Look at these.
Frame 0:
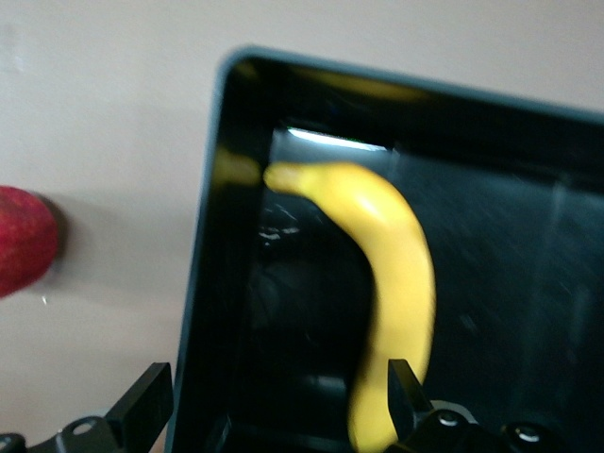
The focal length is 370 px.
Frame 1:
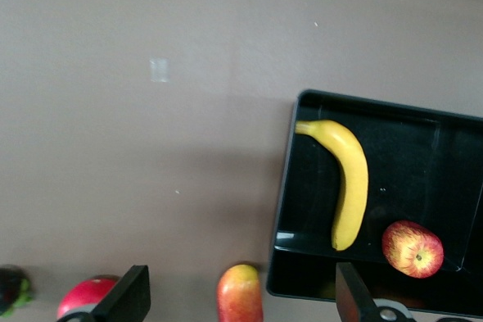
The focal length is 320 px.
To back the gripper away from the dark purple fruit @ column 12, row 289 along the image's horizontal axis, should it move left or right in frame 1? right
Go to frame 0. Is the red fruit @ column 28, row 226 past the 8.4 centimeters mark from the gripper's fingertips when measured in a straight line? yes
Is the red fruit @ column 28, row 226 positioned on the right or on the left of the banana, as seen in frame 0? left
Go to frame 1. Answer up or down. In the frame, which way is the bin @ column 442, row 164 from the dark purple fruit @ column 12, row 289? up
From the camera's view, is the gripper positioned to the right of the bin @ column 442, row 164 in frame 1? no
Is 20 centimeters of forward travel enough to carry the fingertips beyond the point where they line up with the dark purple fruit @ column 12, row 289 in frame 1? no
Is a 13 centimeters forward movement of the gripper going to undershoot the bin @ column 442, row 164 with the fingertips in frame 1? yes
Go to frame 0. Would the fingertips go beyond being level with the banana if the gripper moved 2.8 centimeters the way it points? no
